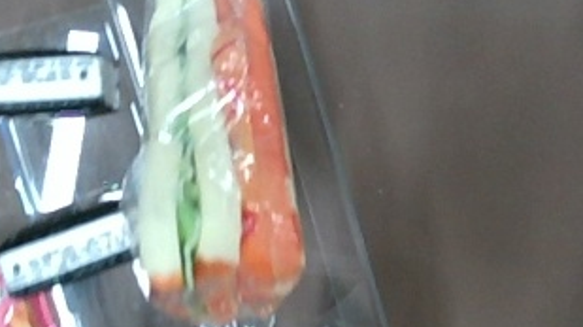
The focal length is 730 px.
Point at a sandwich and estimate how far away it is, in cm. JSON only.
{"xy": [219, 223], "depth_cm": 21.8}
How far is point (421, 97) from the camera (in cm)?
47.3
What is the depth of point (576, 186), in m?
0.483
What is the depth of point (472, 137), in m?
0.476
